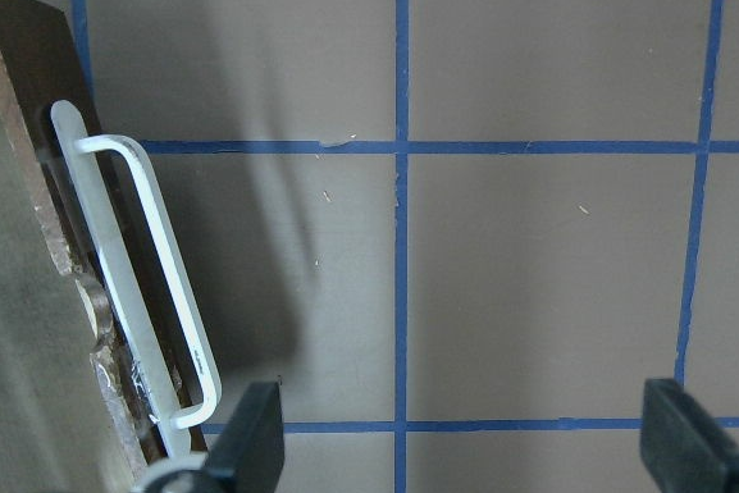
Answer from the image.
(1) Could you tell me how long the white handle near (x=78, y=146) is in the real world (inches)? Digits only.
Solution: 6.5
